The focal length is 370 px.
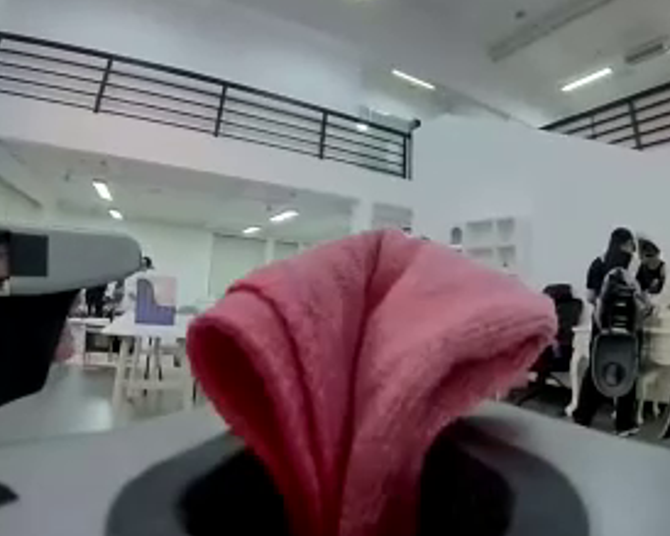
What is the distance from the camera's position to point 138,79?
159.49 inches

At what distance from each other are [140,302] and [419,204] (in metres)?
3.865

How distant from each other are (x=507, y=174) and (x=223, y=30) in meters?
4.499

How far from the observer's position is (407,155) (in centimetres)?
568.4

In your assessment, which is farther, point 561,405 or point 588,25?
point 588,25

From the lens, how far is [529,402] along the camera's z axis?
3.211 meters

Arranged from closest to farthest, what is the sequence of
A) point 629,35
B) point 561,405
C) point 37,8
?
point 561,405 → point 37,8 → point 629,35

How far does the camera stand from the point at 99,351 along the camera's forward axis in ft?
13.369

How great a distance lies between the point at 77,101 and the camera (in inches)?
150.20

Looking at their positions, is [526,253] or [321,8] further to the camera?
[321,8]

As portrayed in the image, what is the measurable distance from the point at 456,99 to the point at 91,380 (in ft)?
23.981

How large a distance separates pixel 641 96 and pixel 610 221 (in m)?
2.472

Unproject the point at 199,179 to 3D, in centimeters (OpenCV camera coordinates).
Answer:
(-179.7, -111.7, 462.2)

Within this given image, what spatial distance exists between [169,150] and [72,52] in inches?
76.63

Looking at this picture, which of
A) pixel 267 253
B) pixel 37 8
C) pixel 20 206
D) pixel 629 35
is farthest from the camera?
pixel 267 253

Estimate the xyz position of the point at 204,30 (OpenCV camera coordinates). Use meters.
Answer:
(-1.982, -3.386, 4.567)

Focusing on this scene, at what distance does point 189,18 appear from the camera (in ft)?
14.648

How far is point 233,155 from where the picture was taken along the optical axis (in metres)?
4.376

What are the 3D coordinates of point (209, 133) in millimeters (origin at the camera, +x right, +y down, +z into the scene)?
(-1671, -1714, 4495)

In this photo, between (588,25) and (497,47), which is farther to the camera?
(497,47)

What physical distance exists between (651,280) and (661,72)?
5.868 meters

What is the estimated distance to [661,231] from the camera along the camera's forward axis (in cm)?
254.4

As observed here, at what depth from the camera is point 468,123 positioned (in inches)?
170.55
